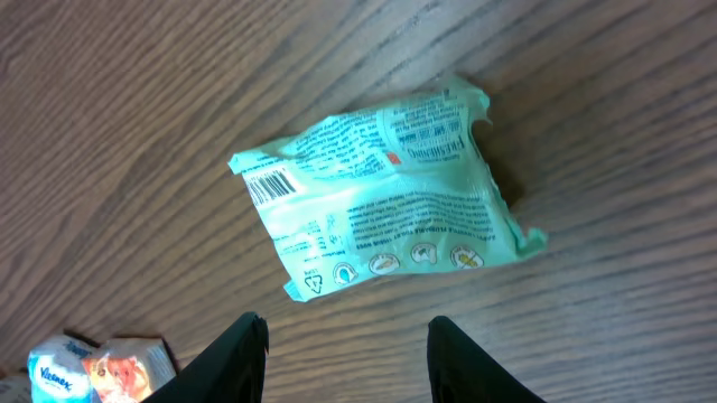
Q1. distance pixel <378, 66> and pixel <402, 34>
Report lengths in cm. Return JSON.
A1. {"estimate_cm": 1.5}

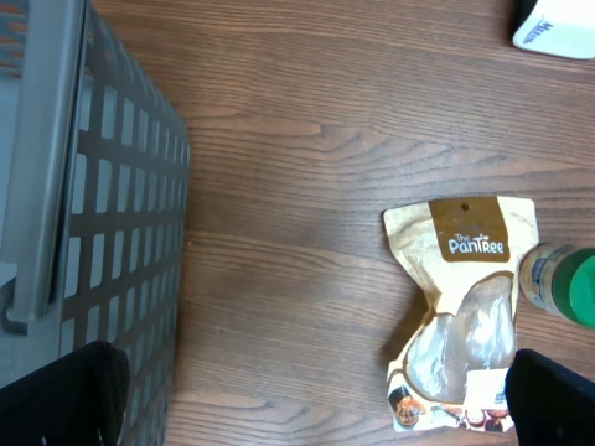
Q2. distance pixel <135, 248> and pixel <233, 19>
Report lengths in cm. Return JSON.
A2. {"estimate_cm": 27.4}

